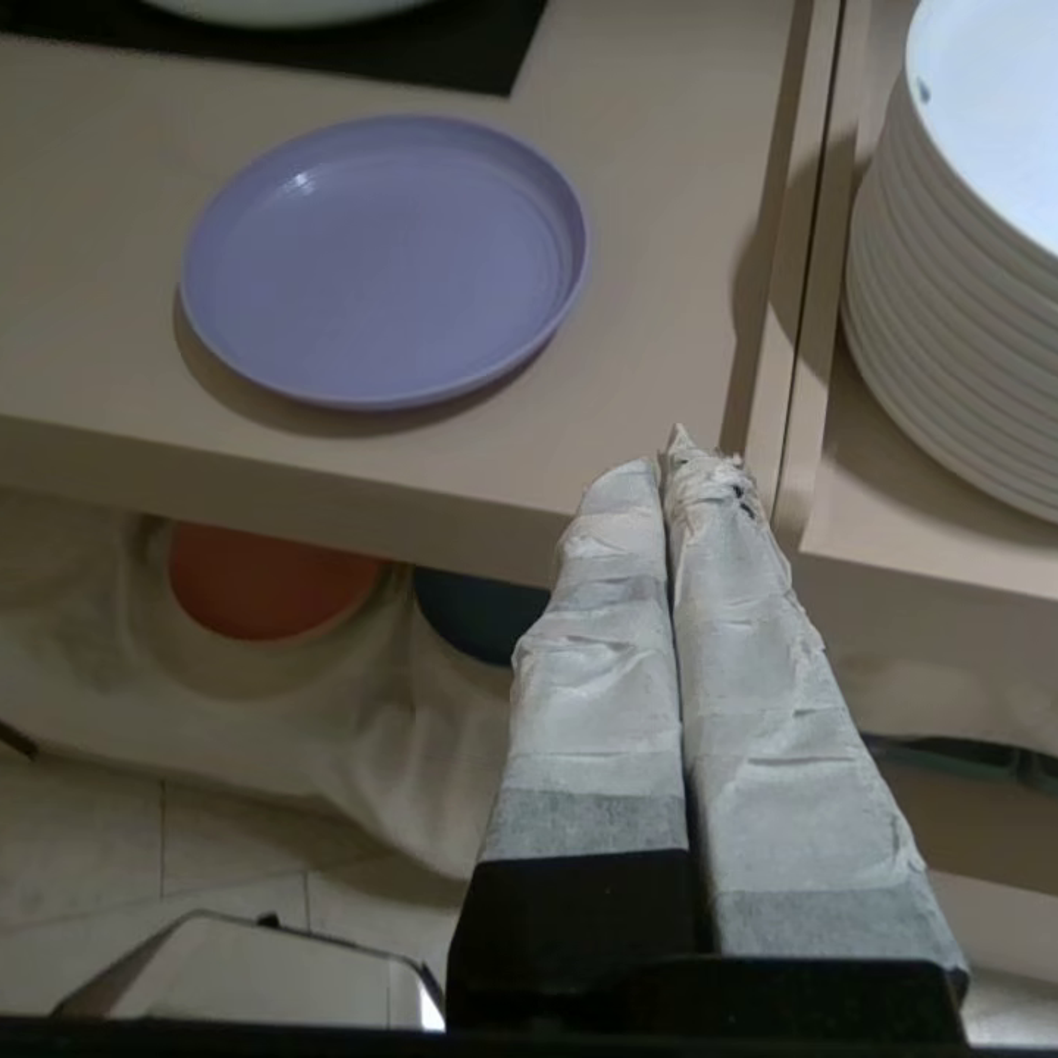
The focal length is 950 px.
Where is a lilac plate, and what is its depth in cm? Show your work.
Position in the image: (387, 244)
Edge pixels: (185, 263), (585, 263)
Apparent size = 585 − 185 = 400 px
True size ≈ 19.0 cm
Distance = focal length × true size ÷ apparent size = 950 × 19.0 ÷ 400 = 45.1 cm
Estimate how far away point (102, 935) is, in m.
1.171
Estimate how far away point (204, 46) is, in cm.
55.4
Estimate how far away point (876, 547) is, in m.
0.396
